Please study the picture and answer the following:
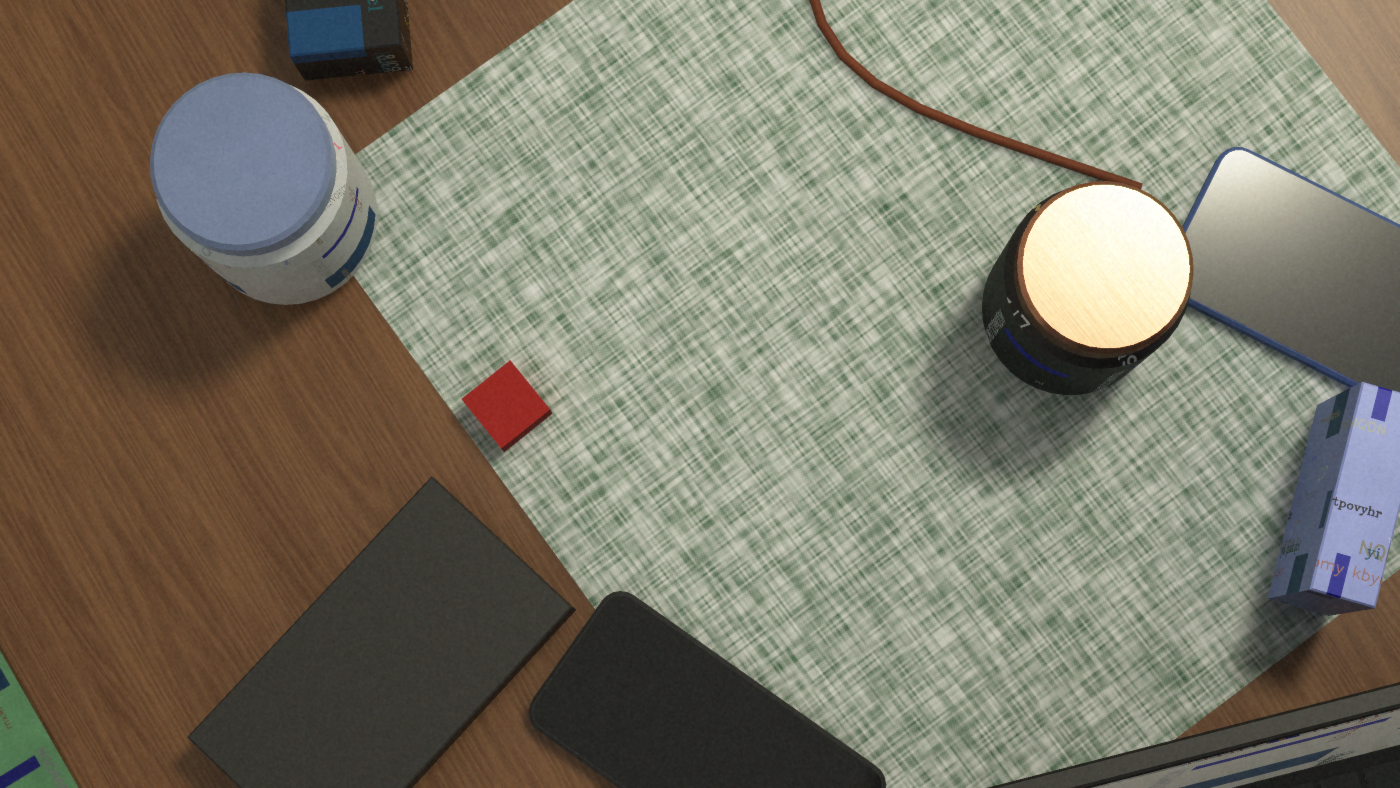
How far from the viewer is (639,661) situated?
0.966m

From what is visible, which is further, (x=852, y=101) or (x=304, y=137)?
(x=852, y=101)

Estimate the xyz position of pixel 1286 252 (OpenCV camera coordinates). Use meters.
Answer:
(0.253, -0.061, 0.989)

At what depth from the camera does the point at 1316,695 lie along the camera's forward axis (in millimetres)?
972

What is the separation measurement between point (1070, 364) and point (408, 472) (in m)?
0.287

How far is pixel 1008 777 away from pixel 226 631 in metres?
0.338

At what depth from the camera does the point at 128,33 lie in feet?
3.331

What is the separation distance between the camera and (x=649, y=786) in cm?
95.9

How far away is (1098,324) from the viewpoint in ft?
2.921

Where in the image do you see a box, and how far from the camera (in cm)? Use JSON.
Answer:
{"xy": [1343, 505], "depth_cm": 91.1}

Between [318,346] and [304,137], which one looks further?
[318,346]

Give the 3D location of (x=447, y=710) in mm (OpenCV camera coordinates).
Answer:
(-104, 131, 946)

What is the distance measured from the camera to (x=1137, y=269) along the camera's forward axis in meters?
0.893

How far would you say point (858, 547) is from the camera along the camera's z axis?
0.981 meters

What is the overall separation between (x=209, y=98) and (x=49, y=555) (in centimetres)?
22.2

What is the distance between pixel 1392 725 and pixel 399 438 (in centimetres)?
42.4

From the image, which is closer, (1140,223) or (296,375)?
(1140,223)

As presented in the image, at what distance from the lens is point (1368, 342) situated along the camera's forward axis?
0.983m
